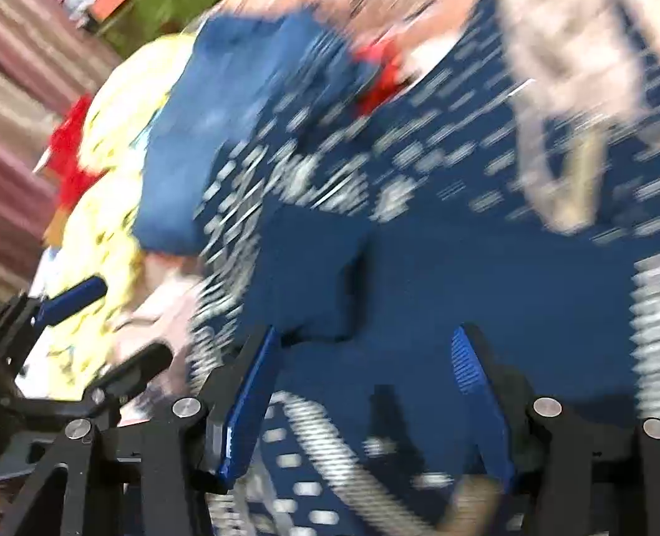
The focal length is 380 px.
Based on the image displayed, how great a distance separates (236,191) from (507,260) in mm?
189

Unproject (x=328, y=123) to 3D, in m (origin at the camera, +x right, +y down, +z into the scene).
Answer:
(-0.002, -0.103, 0.262)

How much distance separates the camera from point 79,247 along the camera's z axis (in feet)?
1.40

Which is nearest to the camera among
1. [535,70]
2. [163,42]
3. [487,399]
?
[487,399]

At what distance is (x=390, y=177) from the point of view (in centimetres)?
24.0

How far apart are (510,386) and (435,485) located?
4.15 inches

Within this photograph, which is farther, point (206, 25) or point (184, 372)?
point (206, 25)

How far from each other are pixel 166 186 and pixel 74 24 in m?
1.64

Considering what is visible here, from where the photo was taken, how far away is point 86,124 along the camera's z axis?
20.48 inches

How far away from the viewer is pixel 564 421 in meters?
0.07

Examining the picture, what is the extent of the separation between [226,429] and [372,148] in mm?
215

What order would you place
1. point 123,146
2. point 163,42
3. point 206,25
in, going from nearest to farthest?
point 206,25, point 123,146, point 163,42

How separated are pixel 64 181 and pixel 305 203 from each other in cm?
55.6

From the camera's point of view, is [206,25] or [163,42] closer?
[206,25]

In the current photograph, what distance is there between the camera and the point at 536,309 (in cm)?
17.7

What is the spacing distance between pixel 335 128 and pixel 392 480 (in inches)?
8.86

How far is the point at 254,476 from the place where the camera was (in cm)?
19.0

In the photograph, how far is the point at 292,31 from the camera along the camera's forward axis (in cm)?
30.2

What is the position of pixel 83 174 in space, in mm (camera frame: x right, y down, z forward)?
(-420, -146, 540)

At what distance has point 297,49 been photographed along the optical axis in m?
0.29

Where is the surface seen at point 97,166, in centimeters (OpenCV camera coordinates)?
(-37.9, -15.5, 52.5)

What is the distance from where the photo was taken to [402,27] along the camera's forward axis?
1.270ft

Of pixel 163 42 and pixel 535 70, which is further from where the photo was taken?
pixel 163 42
